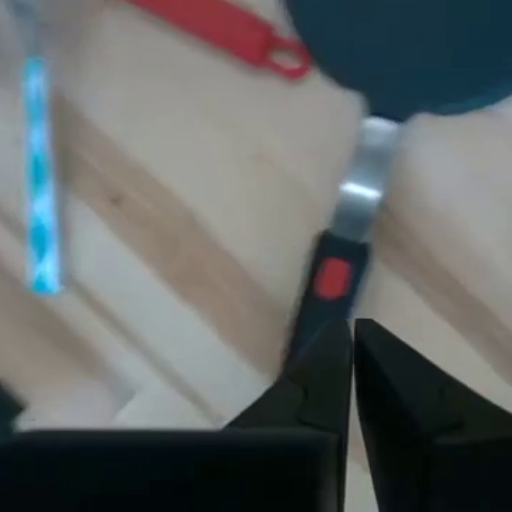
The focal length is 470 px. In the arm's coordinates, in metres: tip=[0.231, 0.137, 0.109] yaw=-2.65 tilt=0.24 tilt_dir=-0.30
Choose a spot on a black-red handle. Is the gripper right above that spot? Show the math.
Black-red handle: at (332, 283)
Where the gripper would land: (372, 255)
Offset right in the picture ~ -0.017 m
Offset up in the picture ~ -0.013 m
Picture right, in the arm's axes = (cos(yaw), sin(yaw)) = (cos(-2.65), sin(-2.65)) = (-0.882, -0.472)
Picture up, in the arm's axes = (-sin(yaw), cos(yaw)) = (0.472, -0.882)
Move = offset right * picture right + offset up * picture up = -0.017 * (-0.882, -0.472) + (-0.013) * (0.472, -0.882) = (0.009, 0.019) m
New position = tip + move = (0.231, 0.137) + (0.009, 0.019) = (0.240, 0.156) m
Length of the move = sqrt(0.009**2 + 0.019**2) = 0.021 m
Lined up (within 0.02 m)? 0.021 >= 0.02, so no
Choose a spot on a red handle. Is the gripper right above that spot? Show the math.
Red handle: at (228, 26)
Where the gripper would land: (372, 255)
Offset right in the picture ~ -0.068 m
Offset up in the picture ~ 0.103 m
Picture right, in the arm's axes = (cos(yaw), sin(yaw)) = (cos(-2.65), sin(-2.65)) = (-0.882, -0.472)
Picture up, in the arm's axes = (-sin(yaw), cos(yaw)) = (0.472, -0.882)
Move = offset right * picture right + offset up * picture up = -0.068 * (-0.882, -0.472) + 0.103 * (0.472, -0.882) = (0.109, -0.059) m
New position = tip + move = (0.231, 0.137) + (0.109, -0.059) = (0.340, 0.078) m
Length of the move = sqrt(0.109**2 + (-0.059)**2) = 0.124 m
Lined up (within 0.02 m)? 0.124 >= 0.02, so no
